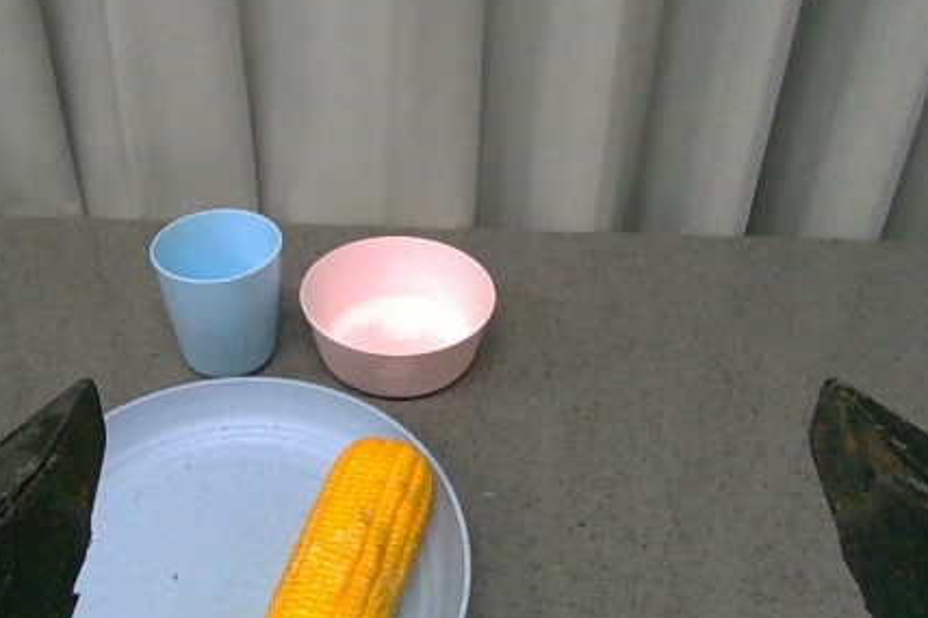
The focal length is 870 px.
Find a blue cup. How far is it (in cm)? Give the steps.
Pixel: (217, 261)
Endpoints: (163, 292), (278, 292)
Size in the image = 278 - 163 = 115 px
Physical size ~ 6.7 cm
Distance from the camera = focal length * physical size / size in the image = 870 * 6.7 / 115 = 50.7 cm
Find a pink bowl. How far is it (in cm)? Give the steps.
Pixel: (400, 306)
Endpoints: (306, 316), (491, 316)
Size in the image = 491 - 306 = 185 px
Physical size ~ 11.5 cm
Distance from the camera = focal length * physical size / size in the image = 870 * 11.5 / 185 = 54.1 cm
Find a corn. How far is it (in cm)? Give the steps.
Pixel: (332, 610)
Endpoints: (287, 566), (394, 608)
Size in the image = sqrt((394 - 287)**2 + (608 - 566)**2) = 115 px
Physical size ~ 4.8 cm
Distance from the camera = focal length * physical size / size in the image = 870 * 4.8 / 115 = 36.3 cm
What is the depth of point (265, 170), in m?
0.685
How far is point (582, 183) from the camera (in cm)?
66.6
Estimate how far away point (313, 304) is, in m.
0.548
